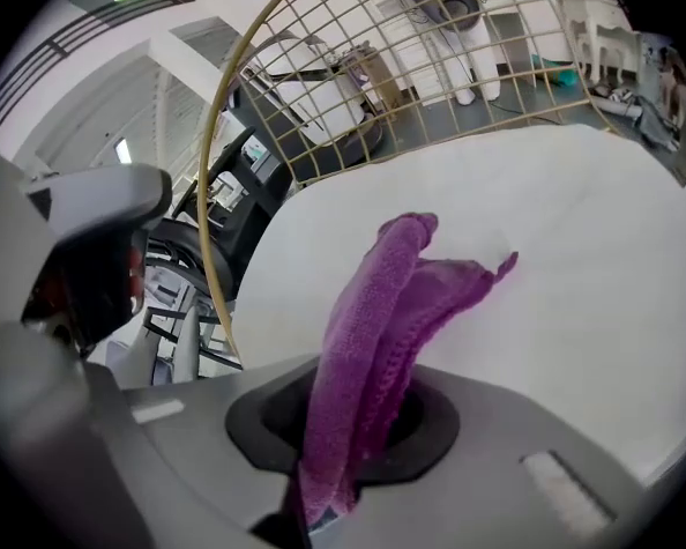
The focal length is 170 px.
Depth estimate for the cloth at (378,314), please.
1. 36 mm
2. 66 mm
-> 2.
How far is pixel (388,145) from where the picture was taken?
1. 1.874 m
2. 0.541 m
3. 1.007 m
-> 3.
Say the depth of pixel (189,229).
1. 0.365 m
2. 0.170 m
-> 1.
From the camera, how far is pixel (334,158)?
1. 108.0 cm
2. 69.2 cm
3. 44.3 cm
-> 1.
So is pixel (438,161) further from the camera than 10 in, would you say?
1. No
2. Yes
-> 1.
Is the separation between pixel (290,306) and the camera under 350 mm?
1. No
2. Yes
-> 2.
